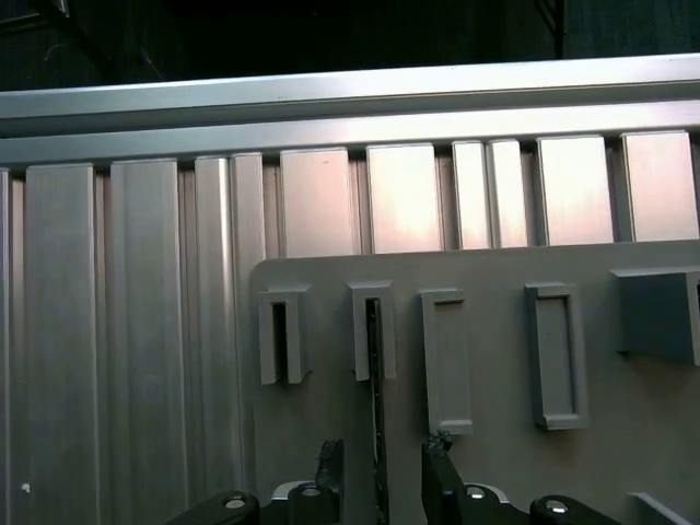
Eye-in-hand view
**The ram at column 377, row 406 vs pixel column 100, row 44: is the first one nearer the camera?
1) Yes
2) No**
1) Yes

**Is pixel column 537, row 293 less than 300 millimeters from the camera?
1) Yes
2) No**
1) Yes

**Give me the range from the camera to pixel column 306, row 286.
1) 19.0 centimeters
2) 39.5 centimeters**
1) 19.0 centimeters

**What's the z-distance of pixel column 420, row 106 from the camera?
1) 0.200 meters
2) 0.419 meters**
1) 0.200 meters

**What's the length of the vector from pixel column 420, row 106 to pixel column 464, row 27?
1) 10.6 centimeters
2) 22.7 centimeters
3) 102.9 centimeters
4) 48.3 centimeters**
3) 102.9 centimeters

